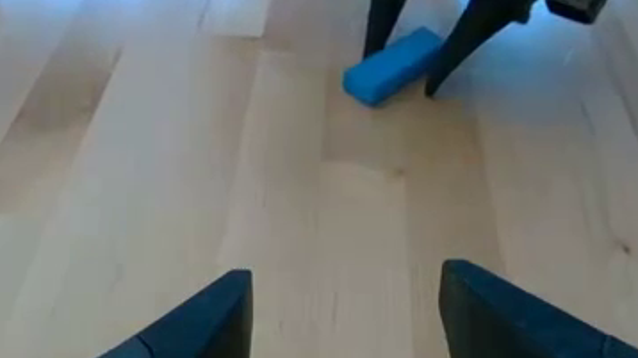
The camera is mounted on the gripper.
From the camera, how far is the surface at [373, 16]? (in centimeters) 37.7
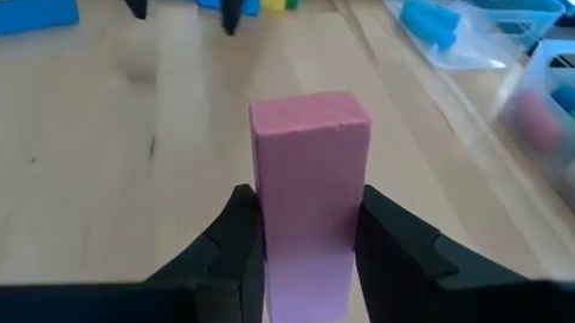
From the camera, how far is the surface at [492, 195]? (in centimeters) 34.3
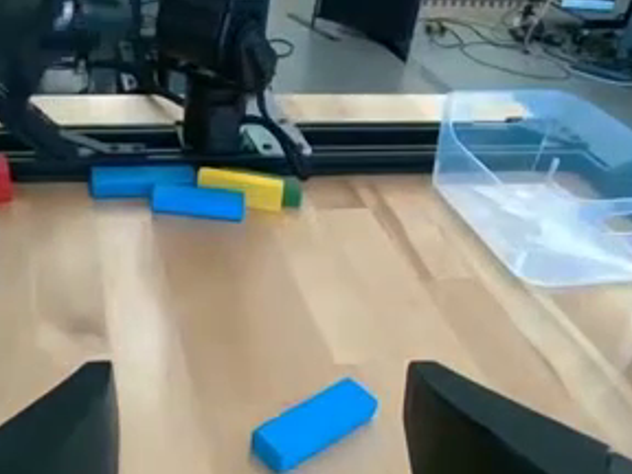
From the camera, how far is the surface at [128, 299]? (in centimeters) 48.1
